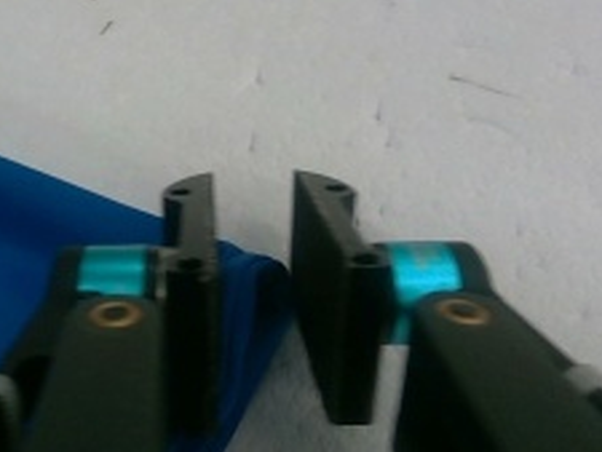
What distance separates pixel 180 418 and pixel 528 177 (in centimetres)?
8.7

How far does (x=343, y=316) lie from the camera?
0.081 metres

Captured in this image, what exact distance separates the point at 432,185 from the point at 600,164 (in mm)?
34

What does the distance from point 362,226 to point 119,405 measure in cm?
7.5

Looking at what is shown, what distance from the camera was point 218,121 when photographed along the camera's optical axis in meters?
0.131

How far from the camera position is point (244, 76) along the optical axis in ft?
0.450

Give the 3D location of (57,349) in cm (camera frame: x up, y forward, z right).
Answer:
(-1.4, 6.0, -2.7)

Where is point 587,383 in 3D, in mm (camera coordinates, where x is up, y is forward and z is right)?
(-17, 68, 30)

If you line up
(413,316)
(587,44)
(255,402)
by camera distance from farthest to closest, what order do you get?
(587,44) → (255,402) → (413,316)

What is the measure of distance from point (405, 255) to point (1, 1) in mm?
131

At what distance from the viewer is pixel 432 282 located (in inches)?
3.22

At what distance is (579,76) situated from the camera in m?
0.141

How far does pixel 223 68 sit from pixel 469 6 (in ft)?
0.202

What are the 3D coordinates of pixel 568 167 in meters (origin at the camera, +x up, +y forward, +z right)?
(0.012, 0.130, 0.053)

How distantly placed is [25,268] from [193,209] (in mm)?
39

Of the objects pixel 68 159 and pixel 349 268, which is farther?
pixel 68 159

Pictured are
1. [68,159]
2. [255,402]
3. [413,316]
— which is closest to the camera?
[413,316]

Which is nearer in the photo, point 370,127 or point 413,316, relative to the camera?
point 413,316

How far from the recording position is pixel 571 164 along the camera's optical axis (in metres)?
0.130

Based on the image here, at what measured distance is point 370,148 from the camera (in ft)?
0.424

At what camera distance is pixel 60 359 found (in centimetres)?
5.8

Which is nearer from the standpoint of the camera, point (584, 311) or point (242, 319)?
point (242, 319)

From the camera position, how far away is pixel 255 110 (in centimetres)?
13.3
